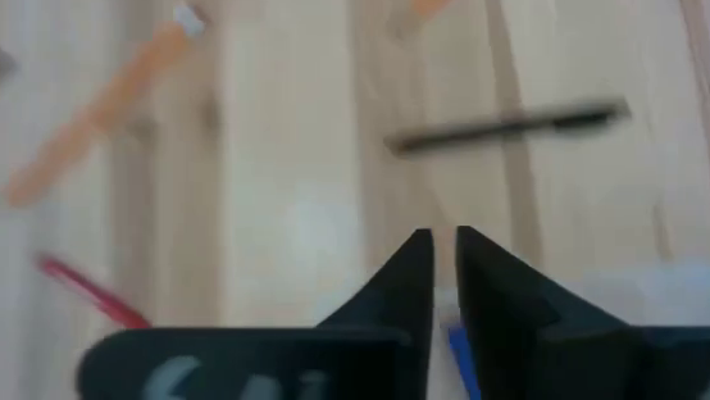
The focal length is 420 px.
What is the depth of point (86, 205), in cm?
26.3
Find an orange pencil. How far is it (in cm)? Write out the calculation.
Pixel: (104, 113)
Opposite edges: (12, 205), (198, 14)
Size in pixels = sqrt((198 - 12)^2 + (205 - 14)^2) = 267 px
Actual size ≈ 17.4 cm
Distance = focal length * actual size / size in pixels = 420 * 17.4 / 267 = 27.4 cm
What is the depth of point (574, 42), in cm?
24.8
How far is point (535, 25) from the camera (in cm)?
25.3
